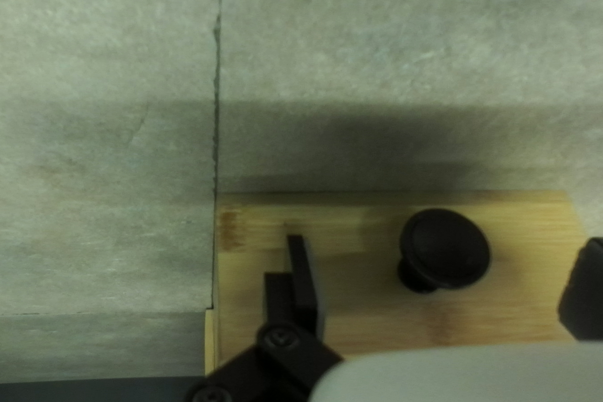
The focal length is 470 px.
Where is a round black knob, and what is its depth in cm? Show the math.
Position in the image: (446, 250)
Edge pixels: (400, 250), (490, 250)
Apparent size = 490 - 400 = 90 px
Physical size ≈ 3.1 cm
Depth = focal length · physical size / apparent size = 470 · 3.1 / 90 = 16.2 cm
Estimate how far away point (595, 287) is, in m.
0.14
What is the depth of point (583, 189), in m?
0.21
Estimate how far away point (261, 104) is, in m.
0.14
